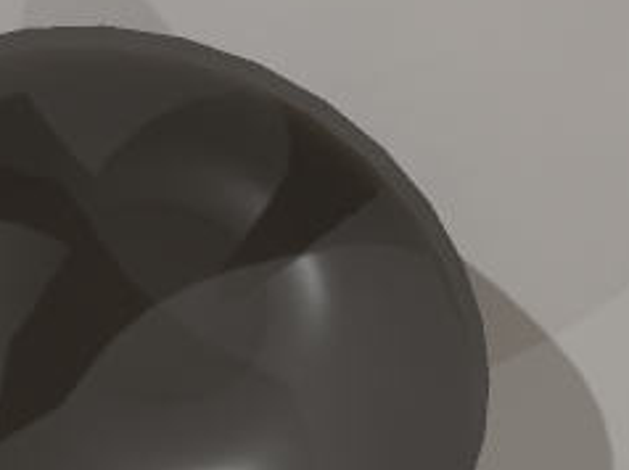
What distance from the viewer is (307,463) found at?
18.4 cm

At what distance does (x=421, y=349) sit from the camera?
161mm

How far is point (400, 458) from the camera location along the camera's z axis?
167 millimetres

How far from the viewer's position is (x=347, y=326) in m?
0.18

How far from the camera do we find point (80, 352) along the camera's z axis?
18.7cm

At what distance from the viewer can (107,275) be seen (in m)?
0.18

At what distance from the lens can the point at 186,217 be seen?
17.7 cm

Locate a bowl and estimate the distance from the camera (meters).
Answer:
(120, 347), 0.187 meters
